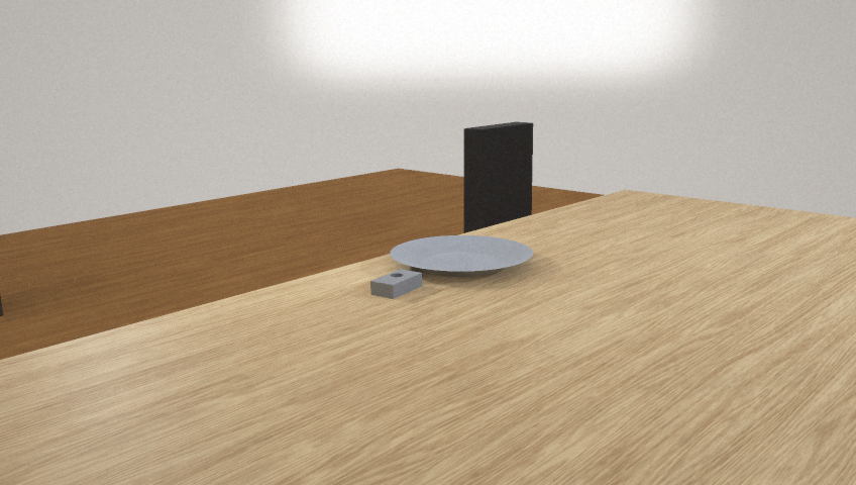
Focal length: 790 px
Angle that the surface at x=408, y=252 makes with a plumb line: 69 deg
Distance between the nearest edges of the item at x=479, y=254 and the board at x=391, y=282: 15 millimeters
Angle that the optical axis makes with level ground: 14 deg
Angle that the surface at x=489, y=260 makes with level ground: 1 deg
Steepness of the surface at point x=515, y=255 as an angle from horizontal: 22 deg
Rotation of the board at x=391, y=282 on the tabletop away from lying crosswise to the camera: 56 deg
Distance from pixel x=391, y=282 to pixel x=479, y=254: 244 millimeters
